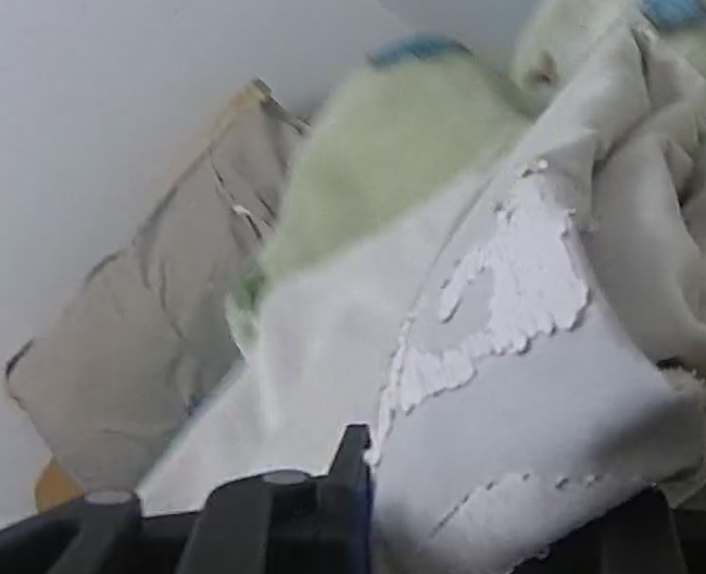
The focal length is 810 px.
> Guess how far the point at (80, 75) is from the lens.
1.337 meters
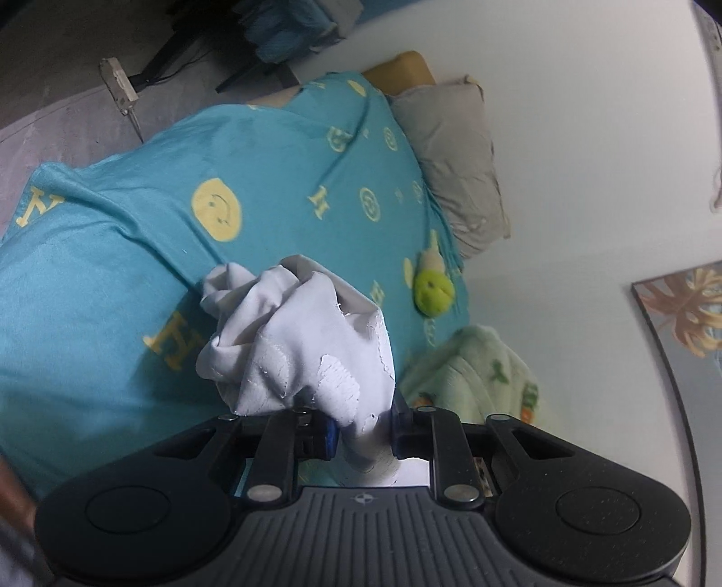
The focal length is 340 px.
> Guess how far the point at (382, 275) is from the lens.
0.665 meters
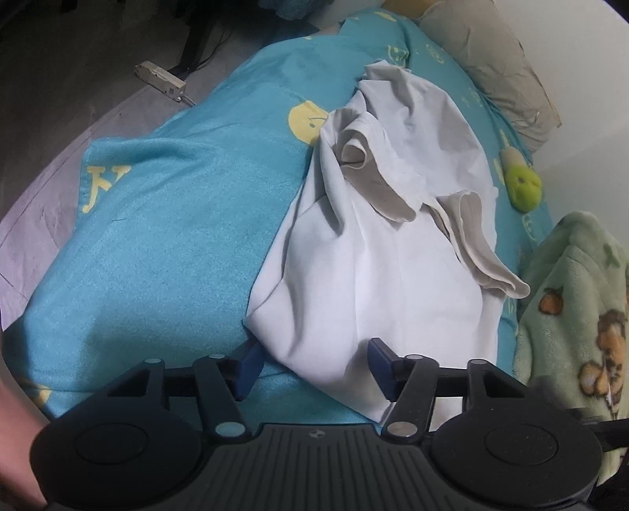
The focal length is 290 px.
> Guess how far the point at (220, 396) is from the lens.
0.075 meters
